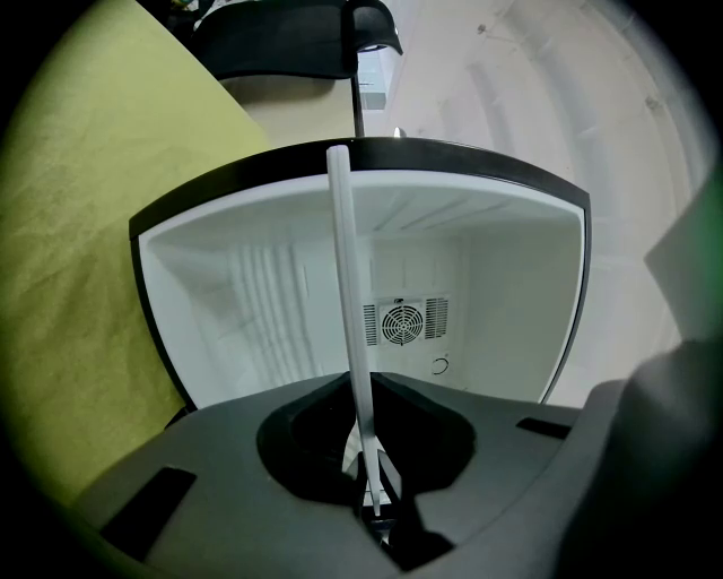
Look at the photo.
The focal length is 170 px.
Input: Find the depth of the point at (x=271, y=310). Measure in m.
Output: Roughly 0.292 metres.
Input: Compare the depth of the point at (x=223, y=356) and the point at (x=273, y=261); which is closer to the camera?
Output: The point at (x=223, y=356) sits closer.
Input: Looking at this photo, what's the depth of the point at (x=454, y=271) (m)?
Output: I'd estimate 0.311 metres.
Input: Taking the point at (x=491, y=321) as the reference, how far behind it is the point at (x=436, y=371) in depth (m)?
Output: About 0.116 metres further away.
